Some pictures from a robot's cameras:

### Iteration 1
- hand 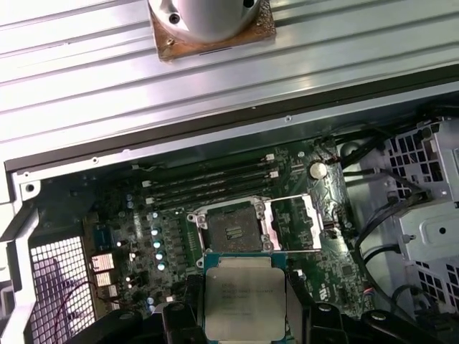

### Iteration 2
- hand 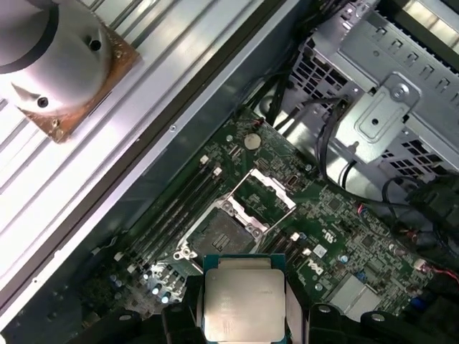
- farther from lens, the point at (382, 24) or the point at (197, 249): the point at (197, 249)
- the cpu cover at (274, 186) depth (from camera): 33.4 cm
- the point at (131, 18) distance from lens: 37.8 cm
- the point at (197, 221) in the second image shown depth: 33.6 cm
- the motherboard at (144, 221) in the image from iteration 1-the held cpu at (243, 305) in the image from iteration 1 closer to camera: the held cpu
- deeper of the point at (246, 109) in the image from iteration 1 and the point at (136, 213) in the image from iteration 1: the point at (136, 213) in the image from iteration 1
